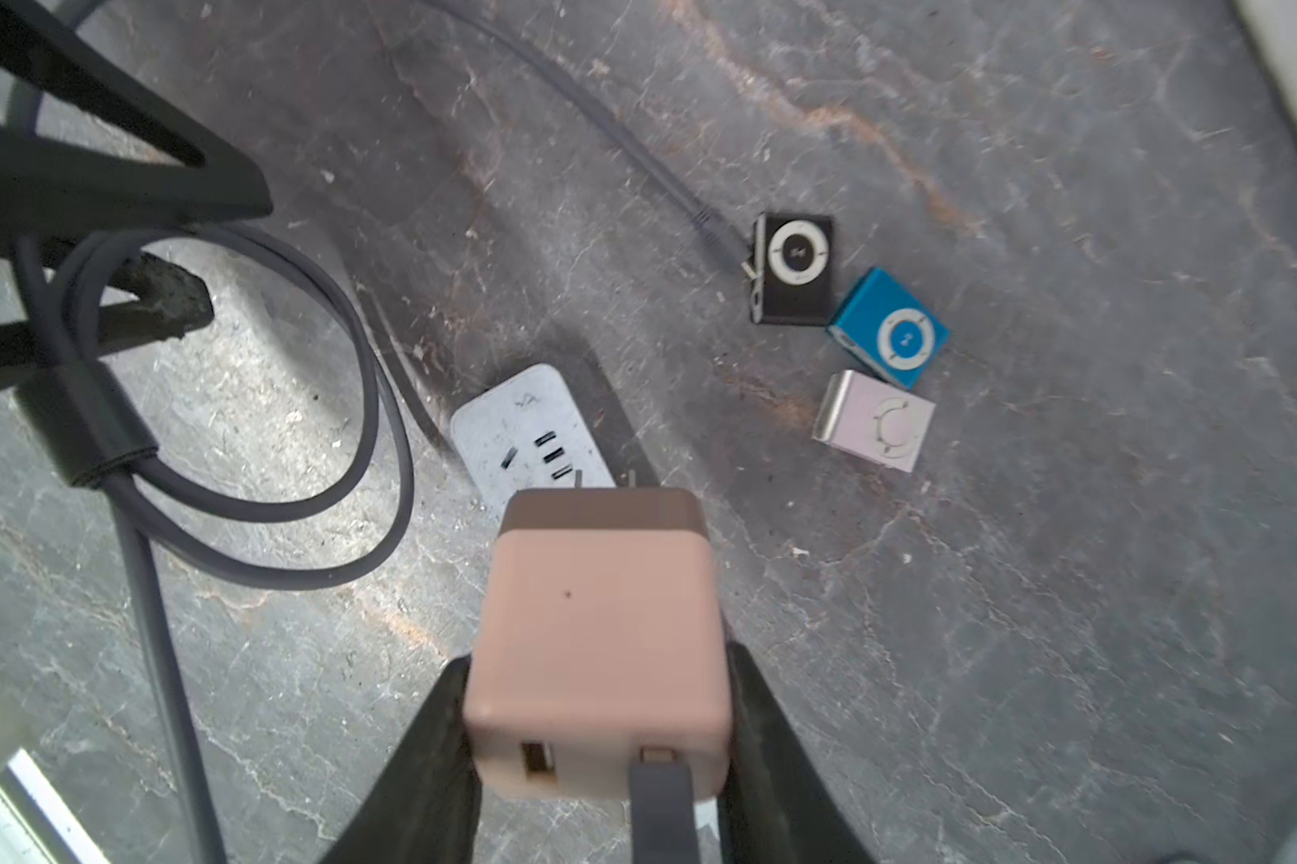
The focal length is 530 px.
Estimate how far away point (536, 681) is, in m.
0.078
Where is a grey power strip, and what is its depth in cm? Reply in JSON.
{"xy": [533, 441], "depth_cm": 18.9}
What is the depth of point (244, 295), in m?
0.207
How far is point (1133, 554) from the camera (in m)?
0.235
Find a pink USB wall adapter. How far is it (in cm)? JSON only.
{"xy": [596, 590], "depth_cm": 8.8}
